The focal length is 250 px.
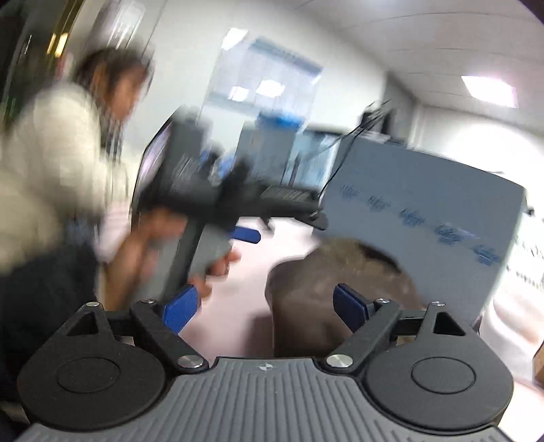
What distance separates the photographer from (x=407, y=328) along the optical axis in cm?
7.9

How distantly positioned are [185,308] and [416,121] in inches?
195.15

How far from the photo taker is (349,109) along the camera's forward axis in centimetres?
300.9

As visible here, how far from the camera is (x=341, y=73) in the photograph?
274.8cm

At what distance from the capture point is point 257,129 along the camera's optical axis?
3.520 ft

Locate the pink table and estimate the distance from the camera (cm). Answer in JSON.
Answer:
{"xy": [245, 286], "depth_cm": 35.1}

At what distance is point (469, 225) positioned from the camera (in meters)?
0.35

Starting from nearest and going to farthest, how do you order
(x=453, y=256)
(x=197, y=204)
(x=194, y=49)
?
(x=197, y=204)
(x=453, y=256)
(x=194, y=49)

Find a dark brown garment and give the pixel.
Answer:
(320, 299)

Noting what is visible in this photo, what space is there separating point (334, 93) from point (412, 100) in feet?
6.49

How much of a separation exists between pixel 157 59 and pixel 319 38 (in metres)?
1.92

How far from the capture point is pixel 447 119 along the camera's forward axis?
3.23 metres

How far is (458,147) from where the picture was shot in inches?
121.91

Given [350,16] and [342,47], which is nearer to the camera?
[350,16]

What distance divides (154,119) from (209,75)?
2.247 ft

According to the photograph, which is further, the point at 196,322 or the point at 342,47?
the point at 342,47

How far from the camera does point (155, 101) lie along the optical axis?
200.1cm

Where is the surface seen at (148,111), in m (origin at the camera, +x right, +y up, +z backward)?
(-1.072, 1.068, -2.008)

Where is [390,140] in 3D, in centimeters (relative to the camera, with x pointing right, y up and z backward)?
(34.3, 23.2, -59.6)
